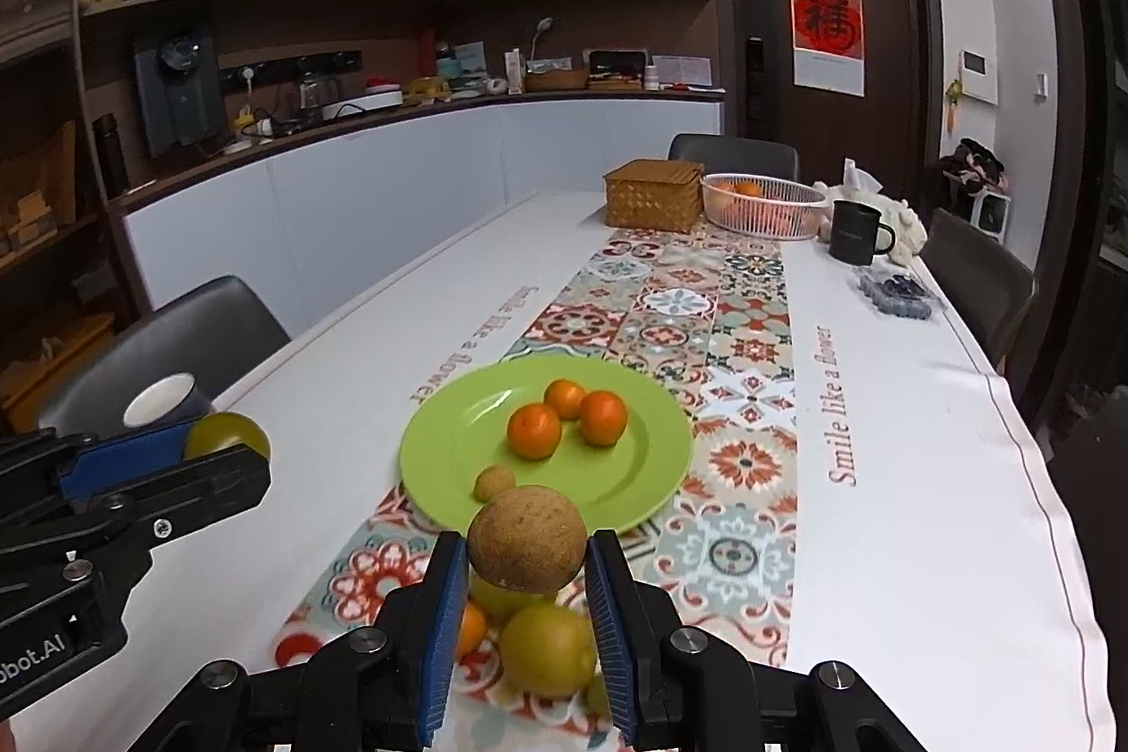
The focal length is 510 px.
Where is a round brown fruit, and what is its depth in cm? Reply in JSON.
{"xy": [528, 539], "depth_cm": 11.2}
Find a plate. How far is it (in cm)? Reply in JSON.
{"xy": [454, 445], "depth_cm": 40.3}
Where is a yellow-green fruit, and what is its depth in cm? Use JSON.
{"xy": [548, 649], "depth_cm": 21.8}
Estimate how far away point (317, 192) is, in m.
1.16
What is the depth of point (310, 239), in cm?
118.7
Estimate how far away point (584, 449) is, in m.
0.39
